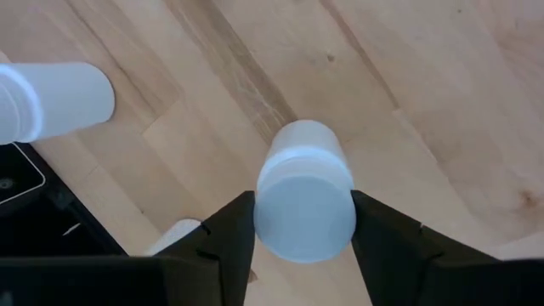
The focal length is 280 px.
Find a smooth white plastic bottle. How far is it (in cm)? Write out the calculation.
Position in the image: (57, 98)
Endpoints: (56, 64), (57, 134)
Apparent span = sqrt((57 - 56)**2 + (134 - 64)**2) = 70 px
Actual span ~ 3.9 cm
Depth = focal length * actual span / apparent span = 280 * 3.9 / 70 = 15.6 cm
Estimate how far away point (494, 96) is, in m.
0.132
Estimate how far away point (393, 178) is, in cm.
15.7
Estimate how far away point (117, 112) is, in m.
0.190
